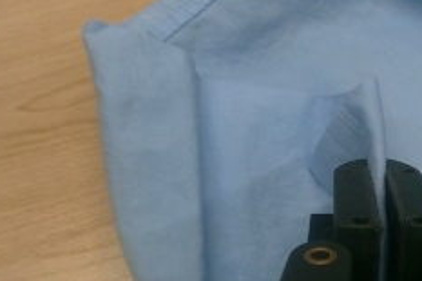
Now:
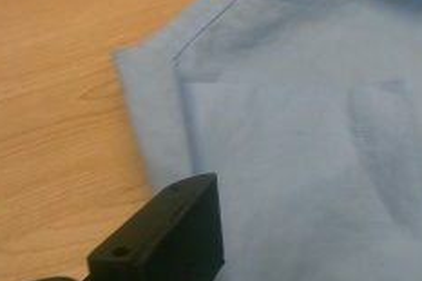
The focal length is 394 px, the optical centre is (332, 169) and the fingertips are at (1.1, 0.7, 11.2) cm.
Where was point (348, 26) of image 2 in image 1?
[362, 29]
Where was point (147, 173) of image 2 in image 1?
[114, 208]
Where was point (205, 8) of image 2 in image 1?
out of view
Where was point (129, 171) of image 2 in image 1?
[78, 209]
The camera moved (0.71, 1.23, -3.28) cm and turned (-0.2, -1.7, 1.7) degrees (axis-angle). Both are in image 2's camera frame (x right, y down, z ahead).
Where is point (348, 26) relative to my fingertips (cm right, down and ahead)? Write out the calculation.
Same point in image 1: (362, 29)
Lens distortion: small
With the camera's turn undone = (362, 29) rotated by (0.2, 1.7, -1.7) degrees = (370, 26)
Shift in x = 370 - 348 = 22 px
Pixels from centre = 370 - 332 = 38 px
Depth = (focal length · move right - pixels from centre · move ahead) / shift = (394 · 0.71 - 38 · (-3.28)) / 22 = (279.74 - (-124.64)) / 22 = 404.38 / 22 = 18.4 cm
Right of the camera = (x - centre x) · depth / focal length = (348 - 332) · 18.4 / 394 = 0.7 cm
Down from the camera = (y - centre y) · depth / focal length = (26 - 169) · 18.4 / 394 = -6.7 cm
Offset = (right, down, depth) - fingertips = (0.7, -6.7, 18.4) - (1.1, 0.7, 11.2) = (-0.4, -7.4, 7.2) cm
Is that point where the fingertips would close? no
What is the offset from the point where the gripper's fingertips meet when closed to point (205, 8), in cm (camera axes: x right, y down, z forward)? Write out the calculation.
Same point in image 1: out of view, so can't triangulate
Depth ≈ 16.6 cm
Right of the camera = (x - centre x) · depth / focal length = (205 - 332) · 16.6 / 394 = -5.4 cm
Down from the camera = (y - centre y) · depth / focal length = (8 - 169) · 16.6 / 394 = -6.8 cm
Offset = (right, down, depth) - fingertips = (-5.4, -6.8, 16.6) - (1.1, 0.7, 11.2) = (-6.5, -7.5, 5.4) cm
Is that point where the fingertips would close? no
